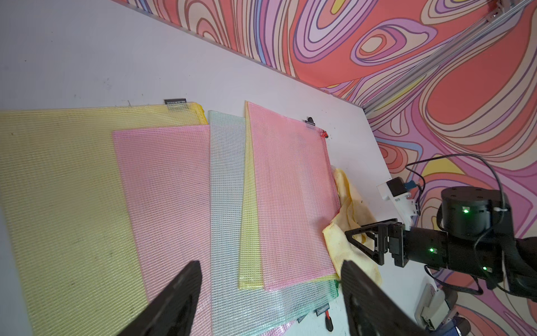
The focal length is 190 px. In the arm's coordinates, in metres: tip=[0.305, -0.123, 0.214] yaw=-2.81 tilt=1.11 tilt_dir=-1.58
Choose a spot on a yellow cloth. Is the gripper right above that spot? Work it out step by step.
Yellow cloth: pixel (64, 205)
Going straight down, the gripper lands at: (181, 280)
Offset right in the picture ≈ -0.136 m
Offset up in the picture ≈ 0.065 m
Picture right, in the arm's axes = (cos(yaw), sin(yaw)) = (cos(-2.81), sin(-2.81)) = (-0.946, -0.326)
Picture up, in the arm's axes = (-sin(yaw), cos(yaw)) = (0.326, -0.946)
Move = offset right × picture right + offset up × picture up = -0.136 × (-0.946, -0.326) + 0.065 × (0.326, -0.946) = (0.150, -0.017) m
Goal = tip + move = (0.305, -0.123) + (0.150, -0.017) = (0.455, -0.140) m
Distance to move = √(0.150² + (-0.017)²) = 0.151 m
Lined up (within 0.02 m)? 0.151 ≥ 0.02, so no
